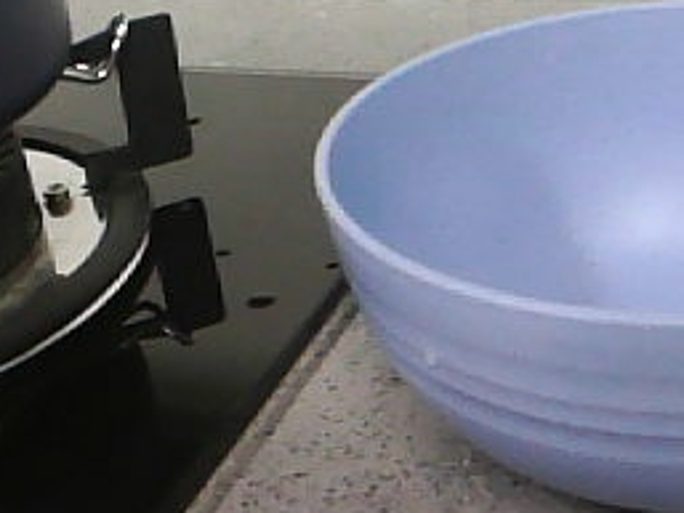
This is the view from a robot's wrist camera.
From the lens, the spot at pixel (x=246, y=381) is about 0.33 meters away.
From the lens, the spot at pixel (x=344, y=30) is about 0.56 meters away.
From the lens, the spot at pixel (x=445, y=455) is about 0.30 meters away.
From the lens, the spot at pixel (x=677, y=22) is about 0.33 meters away.
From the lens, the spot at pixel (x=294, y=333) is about 0.35 meters away.
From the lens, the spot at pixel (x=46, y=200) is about 0.41 meters away.
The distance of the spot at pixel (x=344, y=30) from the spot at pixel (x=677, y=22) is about 0.24 meters.
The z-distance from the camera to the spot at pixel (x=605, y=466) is 0.24 meters.
